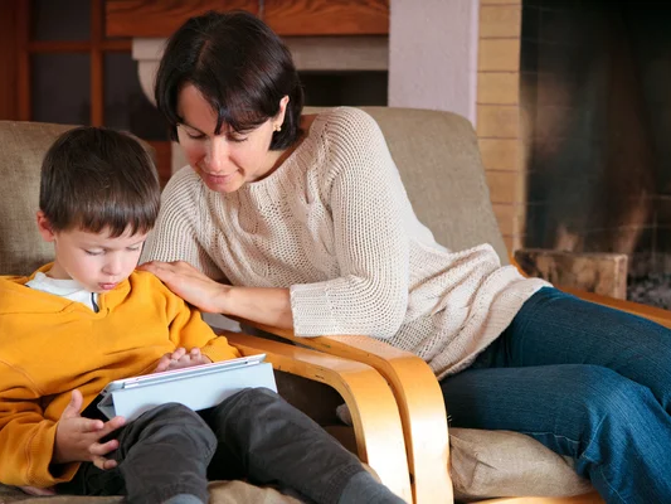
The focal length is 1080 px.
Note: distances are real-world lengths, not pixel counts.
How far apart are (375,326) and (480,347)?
208mm

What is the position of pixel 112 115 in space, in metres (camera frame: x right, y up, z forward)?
(-0.86, 0.53, 4.16)

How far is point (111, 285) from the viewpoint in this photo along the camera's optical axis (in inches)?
57.3

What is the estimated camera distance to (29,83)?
4.32 metres

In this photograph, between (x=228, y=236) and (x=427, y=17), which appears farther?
(x=427, y=17)

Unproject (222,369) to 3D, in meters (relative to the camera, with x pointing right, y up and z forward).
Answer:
(-0.15, -0.16, 1.43)

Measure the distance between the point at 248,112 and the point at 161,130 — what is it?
2.51m

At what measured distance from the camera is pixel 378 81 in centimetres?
363

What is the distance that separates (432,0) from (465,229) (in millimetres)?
990

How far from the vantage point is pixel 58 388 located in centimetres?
145

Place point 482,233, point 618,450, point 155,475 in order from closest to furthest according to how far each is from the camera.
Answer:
point 155,475 < point 618,450 < point 482,233

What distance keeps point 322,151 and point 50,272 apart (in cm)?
51

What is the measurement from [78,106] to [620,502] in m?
3.19

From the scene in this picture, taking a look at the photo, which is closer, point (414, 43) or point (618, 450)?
point (618, 450)

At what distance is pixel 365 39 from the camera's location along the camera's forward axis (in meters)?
3.22

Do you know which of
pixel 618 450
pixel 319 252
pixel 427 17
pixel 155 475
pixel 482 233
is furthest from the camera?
pixel 427 17

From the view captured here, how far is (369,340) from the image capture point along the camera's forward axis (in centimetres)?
169

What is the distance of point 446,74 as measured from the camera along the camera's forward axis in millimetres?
3036

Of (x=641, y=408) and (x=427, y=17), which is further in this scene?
(x=427, y=17)

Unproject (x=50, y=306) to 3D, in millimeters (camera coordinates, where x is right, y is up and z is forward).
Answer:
(-385, -74, 1462)

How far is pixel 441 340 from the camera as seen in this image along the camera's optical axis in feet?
6.03

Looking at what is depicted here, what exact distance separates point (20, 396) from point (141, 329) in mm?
204

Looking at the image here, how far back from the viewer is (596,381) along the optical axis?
1.56 metres
